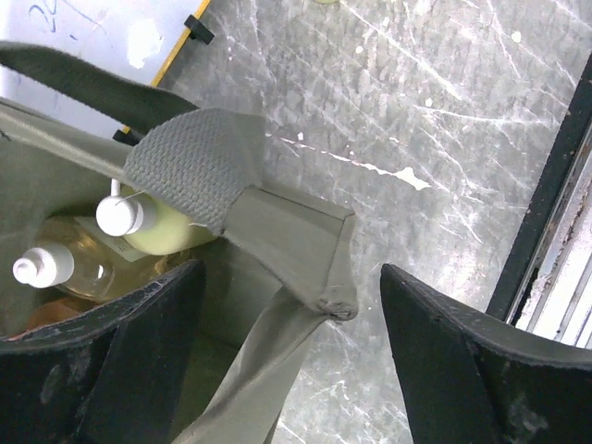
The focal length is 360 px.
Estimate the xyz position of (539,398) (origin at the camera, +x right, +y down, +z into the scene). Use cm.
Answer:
(3.6, 2.6, 5.3)

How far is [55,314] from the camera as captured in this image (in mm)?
278

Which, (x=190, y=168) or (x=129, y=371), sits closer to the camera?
(x=129, y=371)

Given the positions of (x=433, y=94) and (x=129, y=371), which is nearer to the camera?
(x=129, y=371)

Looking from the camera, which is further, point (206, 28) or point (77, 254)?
point (206, 28)

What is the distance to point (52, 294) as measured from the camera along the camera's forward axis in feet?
1.072

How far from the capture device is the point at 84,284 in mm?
288

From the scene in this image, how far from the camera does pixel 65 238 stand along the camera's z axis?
283 millimetres

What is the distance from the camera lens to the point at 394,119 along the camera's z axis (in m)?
0.392

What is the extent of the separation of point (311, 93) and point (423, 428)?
0.366 metres

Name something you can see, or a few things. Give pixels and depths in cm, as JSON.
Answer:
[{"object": "amber pump bottle", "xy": [79, 268], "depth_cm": 28.1}, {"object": "yellow-green pump bottle", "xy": [166, 227], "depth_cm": 30.4}]

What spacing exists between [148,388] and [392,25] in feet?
1.357

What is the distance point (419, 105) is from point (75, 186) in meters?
0.346

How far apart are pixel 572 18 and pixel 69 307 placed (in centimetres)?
53.7

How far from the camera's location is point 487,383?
0.215 ft

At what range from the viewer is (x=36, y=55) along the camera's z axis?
15.2cm

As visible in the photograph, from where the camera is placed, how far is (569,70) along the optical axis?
0.364 m

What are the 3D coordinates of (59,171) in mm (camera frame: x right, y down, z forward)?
(-189, -43, 288)
